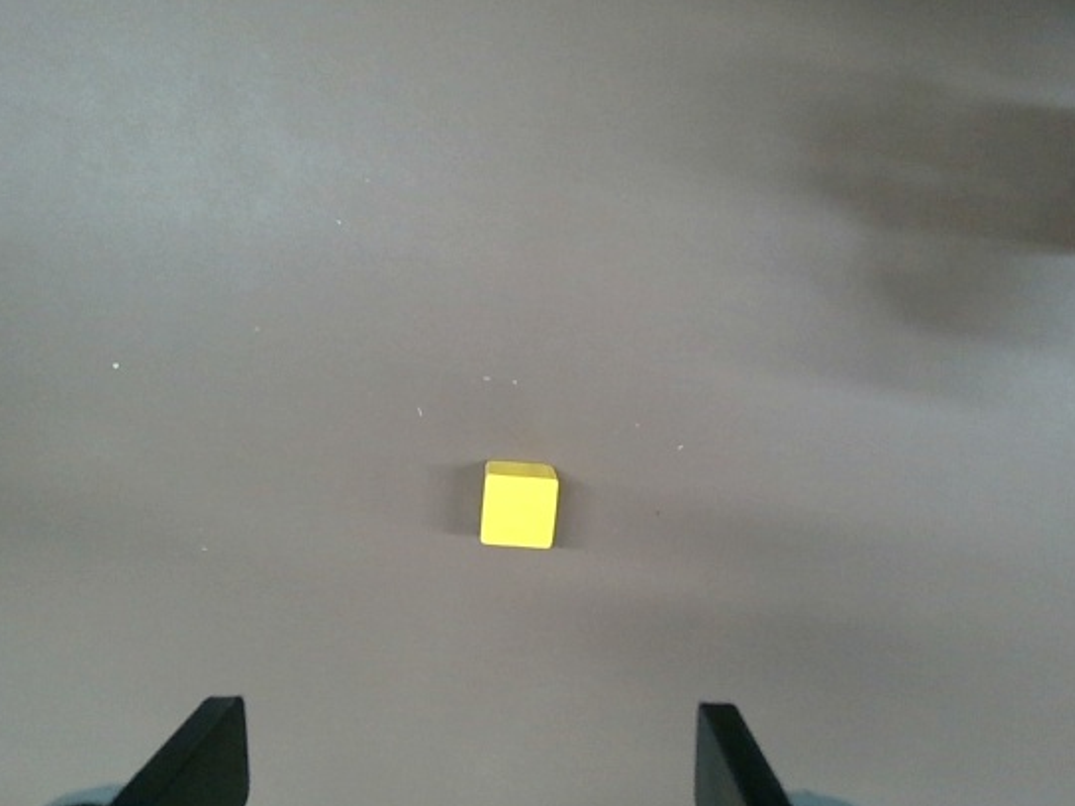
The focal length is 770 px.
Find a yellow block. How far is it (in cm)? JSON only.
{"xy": [521, 490], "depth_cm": 51.9}
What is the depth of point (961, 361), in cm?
55.9
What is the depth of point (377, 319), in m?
0.55
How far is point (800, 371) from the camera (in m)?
0.56
